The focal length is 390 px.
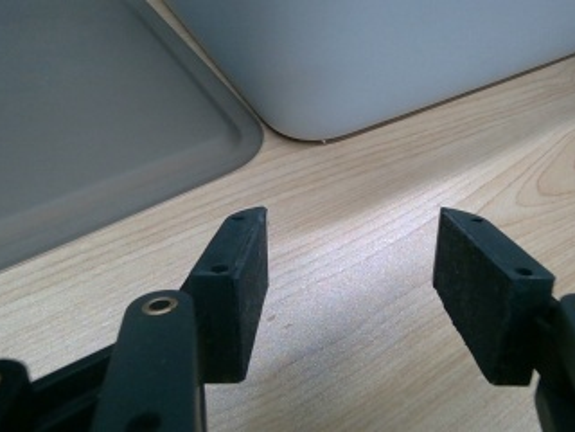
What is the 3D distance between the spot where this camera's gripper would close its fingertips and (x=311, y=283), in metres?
0.035

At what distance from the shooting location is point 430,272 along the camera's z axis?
14.4 centimetres

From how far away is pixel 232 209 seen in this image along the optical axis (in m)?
0.163

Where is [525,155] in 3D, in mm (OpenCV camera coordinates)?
(119, -30, 186)

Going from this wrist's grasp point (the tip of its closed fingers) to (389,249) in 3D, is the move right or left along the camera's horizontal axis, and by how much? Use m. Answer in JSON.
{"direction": "right", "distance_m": 0.022}

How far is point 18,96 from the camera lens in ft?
0.674

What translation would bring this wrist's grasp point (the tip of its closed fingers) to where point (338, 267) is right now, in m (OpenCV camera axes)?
(0.002, 0.012, 0.033)

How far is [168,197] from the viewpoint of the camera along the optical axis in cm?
16.6

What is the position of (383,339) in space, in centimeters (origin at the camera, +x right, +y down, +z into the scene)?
(3.2, 4.1, 12.8)

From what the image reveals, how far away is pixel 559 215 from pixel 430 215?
58mm

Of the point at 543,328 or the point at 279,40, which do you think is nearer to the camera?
the point at 543,328

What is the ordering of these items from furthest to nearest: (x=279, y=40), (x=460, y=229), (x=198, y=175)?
(x=198, y=175) → (x=279, y=40) → (x=460, y=229)

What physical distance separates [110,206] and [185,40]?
0.134 meters

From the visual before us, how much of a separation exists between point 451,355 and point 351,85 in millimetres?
112

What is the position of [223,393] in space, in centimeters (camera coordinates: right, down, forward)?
(-1.9, 5.3, 11.8)

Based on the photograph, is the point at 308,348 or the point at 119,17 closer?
the point at 308,348

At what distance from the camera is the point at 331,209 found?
16.3 cm

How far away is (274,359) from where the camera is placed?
124mm

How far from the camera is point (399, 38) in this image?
15.7 cm

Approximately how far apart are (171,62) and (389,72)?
0.129m

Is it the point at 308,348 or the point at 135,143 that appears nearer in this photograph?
the point at 308,348

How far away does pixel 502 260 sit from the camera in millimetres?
71

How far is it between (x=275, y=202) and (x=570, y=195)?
0.442 feet

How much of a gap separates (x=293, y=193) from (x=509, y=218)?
9.3 cm

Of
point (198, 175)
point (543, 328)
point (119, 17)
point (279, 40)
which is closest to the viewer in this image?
point (543, 328)

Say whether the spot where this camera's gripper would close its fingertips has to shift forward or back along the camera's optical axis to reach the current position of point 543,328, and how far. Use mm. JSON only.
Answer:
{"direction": "back", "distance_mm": 48}

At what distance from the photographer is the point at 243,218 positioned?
97 mm
